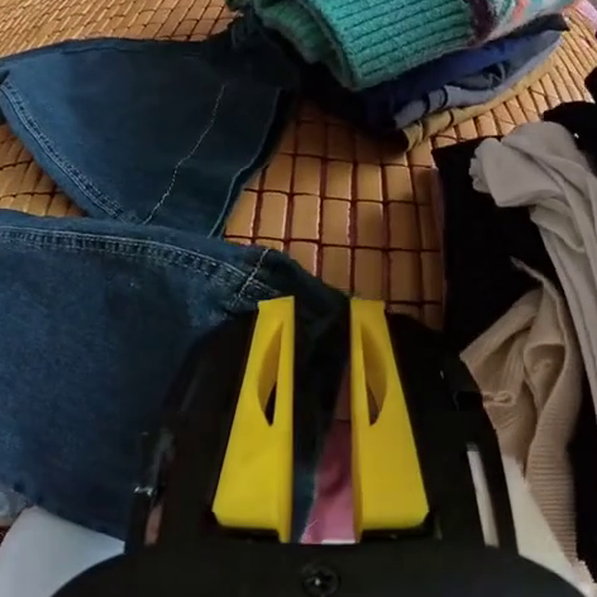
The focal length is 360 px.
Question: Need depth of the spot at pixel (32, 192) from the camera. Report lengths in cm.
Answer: 28.5

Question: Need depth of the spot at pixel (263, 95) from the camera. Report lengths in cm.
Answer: 28.5

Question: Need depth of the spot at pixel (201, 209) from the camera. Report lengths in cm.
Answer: 25.6

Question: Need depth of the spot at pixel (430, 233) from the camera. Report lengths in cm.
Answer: 25.4

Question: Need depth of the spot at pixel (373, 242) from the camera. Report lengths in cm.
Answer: 25.4

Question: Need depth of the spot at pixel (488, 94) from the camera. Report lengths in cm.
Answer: 27.4

